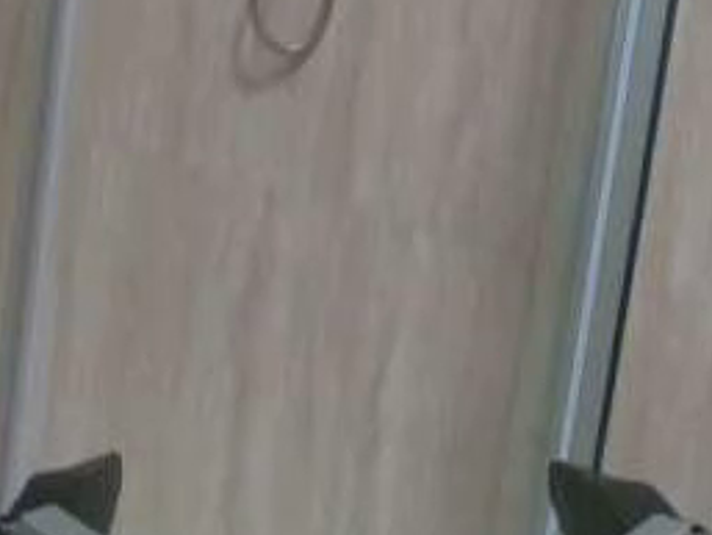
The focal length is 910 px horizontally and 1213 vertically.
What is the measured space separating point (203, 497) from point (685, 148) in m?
0.774

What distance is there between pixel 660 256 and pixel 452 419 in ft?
1.073

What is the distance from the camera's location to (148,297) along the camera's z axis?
1.348 metres

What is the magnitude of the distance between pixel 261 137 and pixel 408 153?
214 millimetres

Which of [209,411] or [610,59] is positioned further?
[209,411]

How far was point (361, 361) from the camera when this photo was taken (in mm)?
1313

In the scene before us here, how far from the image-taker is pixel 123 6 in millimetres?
1329

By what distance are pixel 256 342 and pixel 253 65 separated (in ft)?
0.998

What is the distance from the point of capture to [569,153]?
126.3 centimetres

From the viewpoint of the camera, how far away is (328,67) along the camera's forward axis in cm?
129.8

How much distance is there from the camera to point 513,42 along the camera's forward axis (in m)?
1.264

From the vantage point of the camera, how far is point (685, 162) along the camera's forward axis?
1246mm

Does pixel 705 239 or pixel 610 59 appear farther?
pixel 705 239

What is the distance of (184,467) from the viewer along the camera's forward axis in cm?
135.7

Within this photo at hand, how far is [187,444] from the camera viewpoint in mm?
1354

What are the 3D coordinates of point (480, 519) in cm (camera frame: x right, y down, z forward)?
(17.1, 26.0, 130.2)

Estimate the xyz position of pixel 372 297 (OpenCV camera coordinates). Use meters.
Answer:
(0.021, 0.029, 1.306)

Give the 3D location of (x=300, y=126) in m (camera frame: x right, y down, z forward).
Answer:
(-0.082, -0.157, 1.307)

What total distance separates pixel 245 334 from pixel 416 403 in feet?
0.851

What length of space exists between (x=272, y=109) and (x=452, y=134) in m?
0.260
